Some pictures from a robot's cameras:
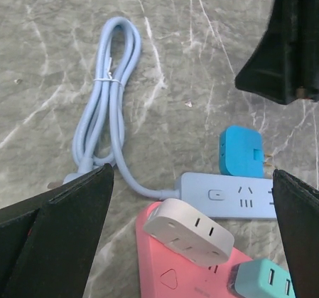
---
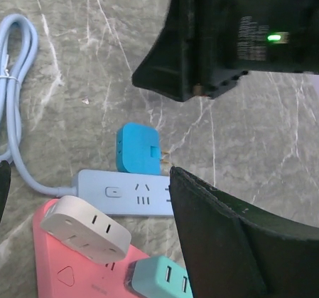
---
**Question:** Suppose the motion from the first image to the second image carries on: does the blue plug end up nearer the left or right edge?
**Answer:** left

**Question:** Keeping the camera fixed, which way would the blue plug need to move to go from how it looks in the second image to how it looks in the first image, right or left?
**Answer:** right

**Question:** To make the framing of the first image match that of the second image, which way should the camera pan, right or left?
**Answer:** right

